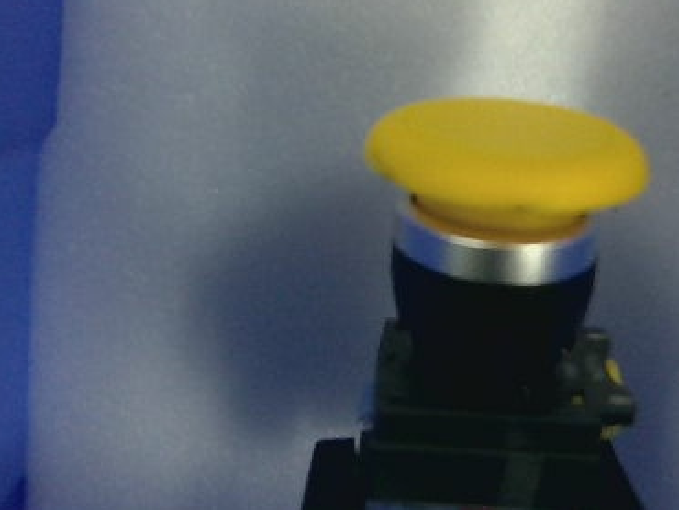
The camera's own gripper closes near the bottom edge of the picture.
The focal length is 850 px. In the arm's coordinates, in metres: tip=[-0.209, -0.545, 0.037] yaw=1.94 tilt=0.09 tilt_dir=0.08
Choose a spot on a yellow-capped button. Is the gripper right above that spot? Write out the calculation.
Yellow-capped button: at (507, 166)
Spot straight below the gripper: (457, 447)
Gap right in the picture ≈ 0.006 m
Gap up in the picture ≈ 0.066 m
Picture right, in the arm's axes = (cos(yaw), sin(yaw)) = (cos(1.94), sin(1.94)) = (-0.361, 0.933)
Picture up, in the arm's axes = (-sin(yaw), cos(yaw)) = (-0.933, -0.361)
Move = gap right × picture right + gap up × picture up = 0.006 × (-0.361, 0.933) + 0.066 × (-0.933, -0.361) = (-0.064, -0.018) m
Goal = tip + move = (-0.209, -0.545) + (-0.064, -0.018) = (-0.273, -0.563) m
Length of the move = √((-0.064)² + (-0.018)²) = 0.066 m
Lined up (within 0.02 m)? 0.066 ≥ 0.02, so no
